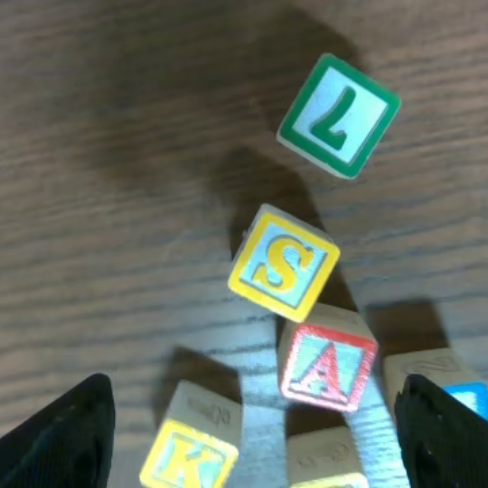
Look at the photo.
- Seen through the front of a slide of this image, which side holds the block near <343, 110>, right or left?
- right
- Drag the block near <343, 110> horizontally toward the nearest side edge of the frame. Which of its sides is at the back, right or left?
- left
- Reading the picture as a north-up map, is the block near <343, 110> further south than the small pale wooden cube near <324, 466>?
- no
